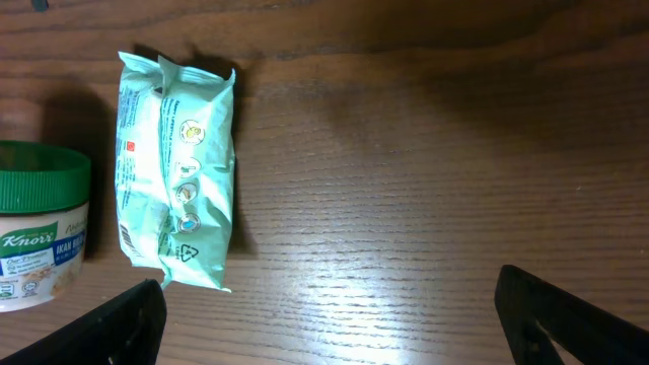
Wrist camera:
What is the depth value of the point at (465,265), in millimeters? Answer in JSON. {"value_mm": 171}
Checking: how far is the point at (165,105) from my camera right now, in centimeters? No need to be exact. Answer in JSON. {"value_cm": 16}
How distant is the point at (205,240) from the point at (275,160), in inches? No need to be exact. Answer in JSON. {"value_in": 2}
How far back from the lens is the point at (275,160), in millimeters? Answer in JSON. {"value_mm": 186}
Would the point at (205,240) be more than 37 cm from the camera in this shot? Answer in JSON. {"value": false}
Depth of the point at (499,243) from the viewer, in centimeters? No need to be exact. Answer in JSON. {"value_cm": 17}
